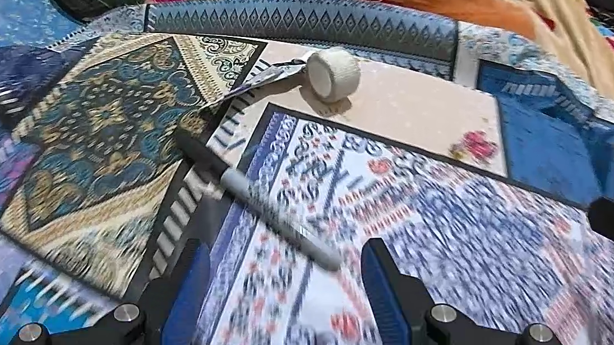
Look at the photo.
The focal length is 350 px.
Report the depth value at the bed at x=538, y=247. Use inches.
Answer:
Depth: 7.4 inches.
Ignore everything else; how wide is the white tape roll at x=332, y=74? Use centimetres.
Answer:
Maybe 3.8 centimetres.
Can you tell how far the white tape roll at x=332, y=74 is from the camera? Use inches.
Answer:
The white tape roll at x=332, y=74 sits about 8.8 inches away.
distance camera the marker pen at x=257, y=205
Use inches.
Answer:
Around 7.4 inches.
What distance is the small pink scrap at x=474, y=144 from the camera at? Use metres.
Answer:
0.239 metres.
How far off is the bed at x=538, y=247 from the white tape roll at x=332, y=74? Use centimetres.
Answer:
19.1 centimetres or so.
